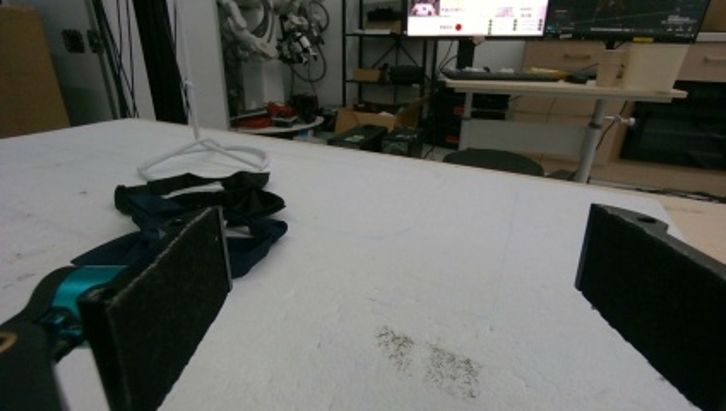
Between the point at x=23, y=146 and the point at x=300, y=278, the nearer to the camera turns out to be the point at x=300, y=278.
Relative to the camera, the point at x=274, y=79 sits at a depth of 3.11 m.
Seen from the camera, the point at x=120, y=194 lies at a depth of 0.31 m.
